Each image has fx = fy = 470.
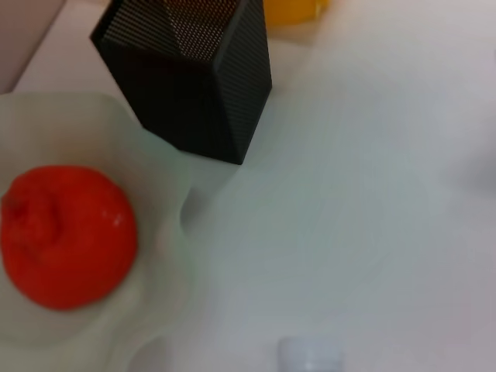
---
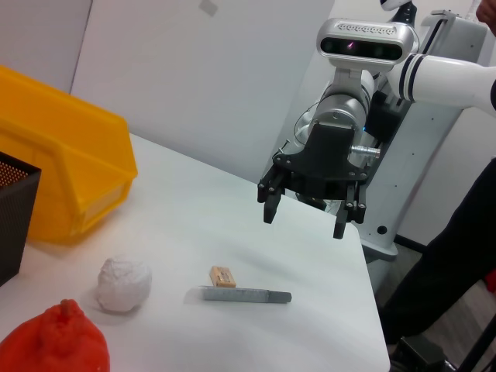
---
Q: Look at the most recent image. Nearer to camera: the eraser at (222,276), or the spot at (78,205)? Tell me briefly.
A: The spot at (78,205) is nearer the lens.
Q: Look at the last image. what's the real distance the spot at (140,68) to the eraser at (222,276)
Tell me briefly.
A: Best guess: 48.2 cm.
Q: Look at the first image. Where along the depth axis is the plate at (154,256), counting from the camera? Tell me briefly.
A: Estimated at 28.4 cm.
